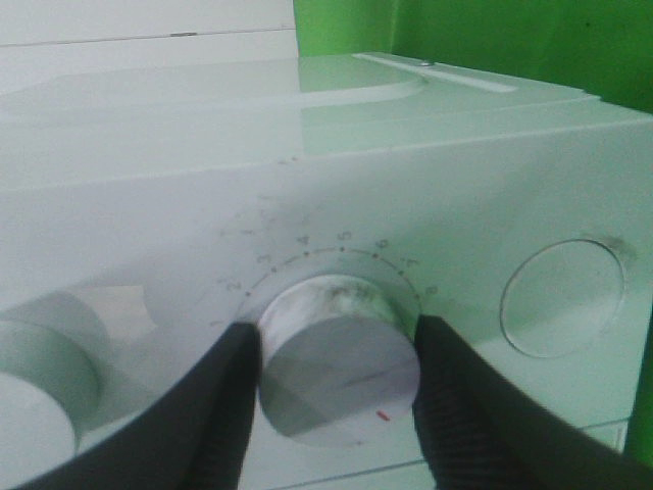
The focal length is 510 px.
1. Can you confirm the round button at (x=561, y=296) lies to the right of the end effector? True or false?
True
